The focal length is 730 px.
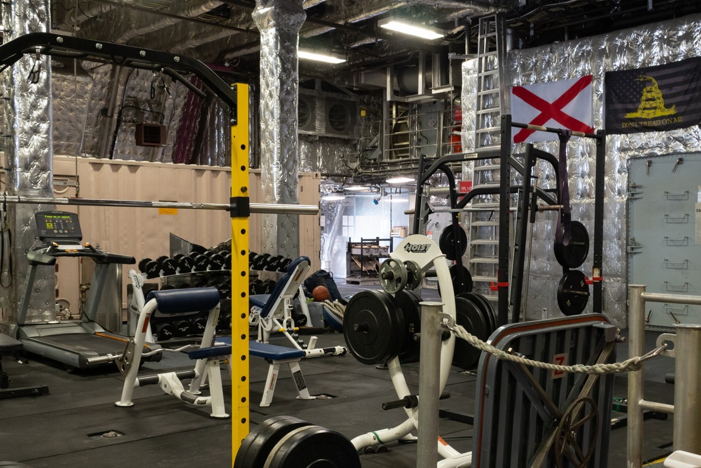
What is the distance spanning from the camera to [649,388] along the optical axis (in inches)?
226

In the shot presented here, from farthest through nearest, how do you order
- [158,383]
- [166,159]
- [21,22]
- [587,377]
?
1. [166,159]
2. [21,22]
3. [158,383]
4. [587,377]

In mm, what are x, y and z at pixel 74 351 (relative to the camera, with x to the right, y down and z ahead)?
(-2449, 1050, 6639)

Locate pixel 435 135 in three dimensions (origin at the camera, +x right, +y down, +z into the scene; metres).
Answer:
(1.63, -1.86, 13.84)

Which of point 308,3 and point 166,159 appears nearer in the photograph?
point 308,3

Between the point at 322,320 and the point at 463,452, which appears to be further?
the point at 322,320

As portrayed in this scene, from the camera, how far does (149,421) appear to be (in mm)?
4908

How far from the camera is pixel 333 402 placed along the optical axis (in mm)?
5394

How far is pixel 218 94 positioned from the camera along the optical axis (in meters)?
3.00

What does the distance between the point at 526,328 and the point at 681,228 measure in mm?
6768

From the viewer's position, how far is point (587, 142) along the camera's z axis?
901 centimetres

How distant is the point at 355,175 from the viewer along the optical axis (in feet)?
51.1

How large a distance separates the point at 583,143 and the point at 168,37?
7.77 meters

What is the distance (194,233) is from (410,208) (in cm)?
923

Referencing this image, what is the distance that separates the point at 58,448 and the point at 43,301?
393cm

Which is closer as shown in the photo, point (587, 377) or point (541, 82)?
point (587, 377)

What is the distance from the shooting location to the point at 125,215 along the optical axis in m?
9.64

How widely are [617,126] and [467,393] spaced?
15.0 feet

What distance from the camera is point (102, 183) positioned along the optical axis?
9.52m

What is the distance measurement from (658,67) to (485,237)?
10.0 ft

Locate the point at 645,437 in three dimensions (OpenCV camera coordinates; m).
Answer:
(1.81, 1.24, 4.36)

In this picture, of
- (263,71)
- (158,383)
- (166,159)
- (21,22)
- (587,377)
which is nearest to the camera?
(587,377)

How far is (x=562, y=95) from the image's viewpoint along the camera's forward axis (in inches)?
361
